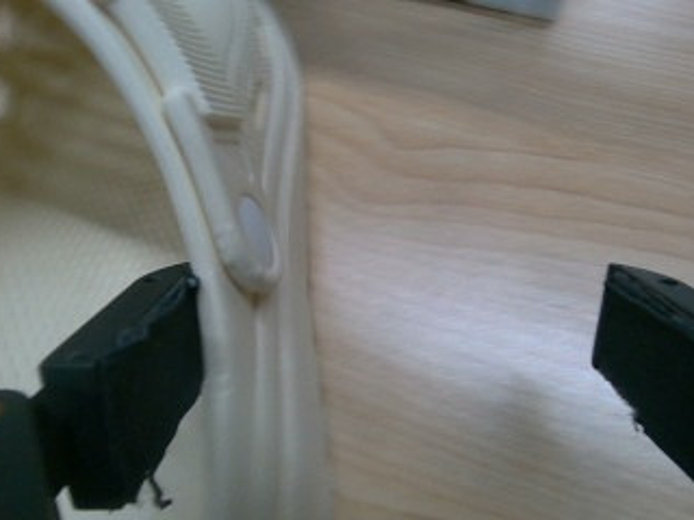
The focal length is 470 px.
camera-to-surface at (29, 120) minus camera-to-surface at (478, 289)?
1.5 inches.
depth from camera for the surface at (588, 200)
6.0 inches.
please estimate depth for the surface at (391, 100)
7.2 inches.
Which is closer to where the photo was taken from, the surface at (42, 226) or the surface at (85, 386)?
The surface at (85, 386).
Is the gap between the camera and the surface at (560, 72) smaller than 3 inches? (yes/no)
No.
